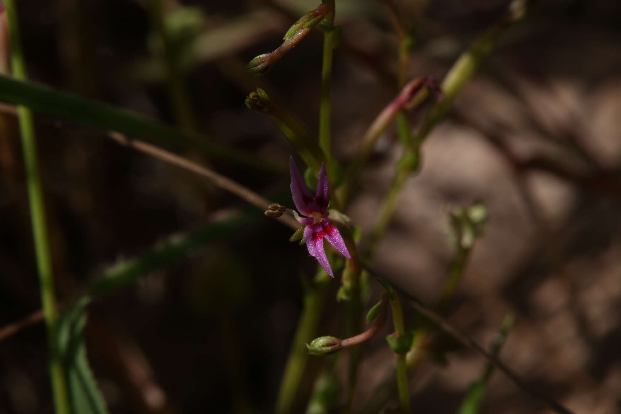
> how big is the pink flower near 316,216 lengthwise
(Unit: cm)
1.3 centimeters.
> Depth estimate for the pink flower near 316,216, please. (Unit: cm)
9.9 centimeters.
